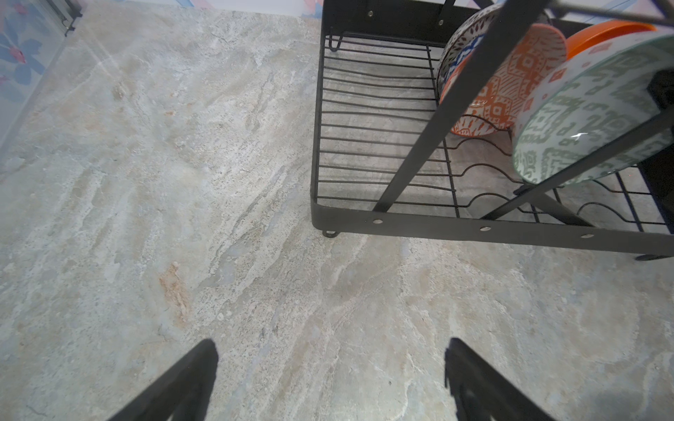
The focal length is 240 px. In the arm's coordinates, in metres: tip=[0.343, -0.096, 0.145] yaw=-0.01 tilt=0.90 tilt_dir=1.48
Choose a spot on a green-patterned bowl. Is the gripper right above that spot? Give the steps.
Green-patterned bowl: pixel (591, 109)
Spot straight below the gripper: (319, 336)
Gap right in the image ≈ 0.207 m
Gap up in the image ≈ 0.152 m
Image right, in the arm's axes = (cos(yaw), sin(yaw)) = (cos(-0.01), sin(-0.01)) = (1.000, -0.010)
Image up, in the arm's axes = (-sin(yaw), cos(yaw)) = (0.010, 1.000)
Move = gap right × image right + gap up × image up = 0.207 × (1.000, -0.010) + 0.152 × (0.010, 1.000) = (0.209, 0.150) m
Goal = tip + move = (0.343, -0.096) + (0.209, 0.150) = (0.552, 0.054) m
Distance to move = √(0.209² + 0.150²) = 0.257 m
Lined up (within 0.02 m)? 0.257 ≥ 0.02, so no
